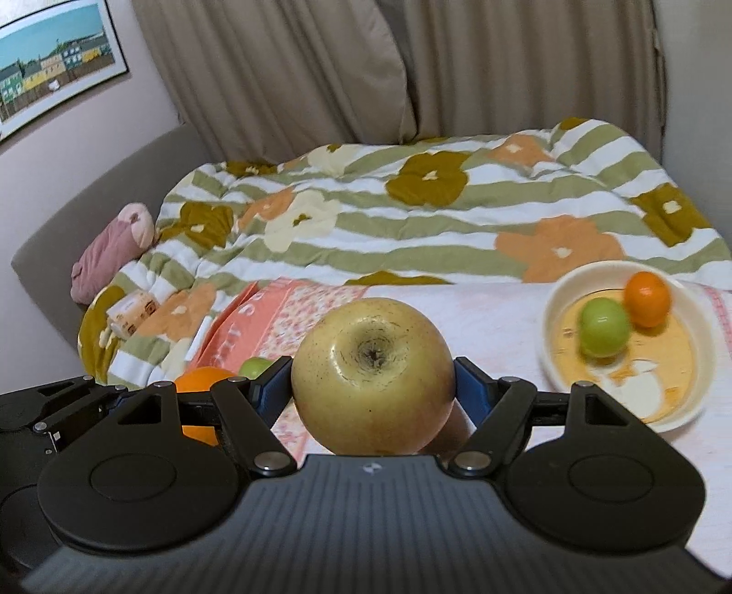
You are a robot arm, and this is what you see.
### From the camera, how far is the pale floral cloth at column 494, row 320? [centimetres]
34.0cm

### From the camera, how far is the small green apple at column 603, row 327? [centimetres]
23.9cm

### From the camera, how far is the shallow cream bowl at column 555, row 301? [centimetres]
30.0cm

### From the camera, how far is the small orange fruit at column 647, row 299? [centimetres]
24.5cm

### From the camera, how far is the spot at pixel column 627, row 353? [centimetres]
25.3cm

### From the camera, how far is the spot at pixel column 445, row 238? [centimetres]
74.7cm

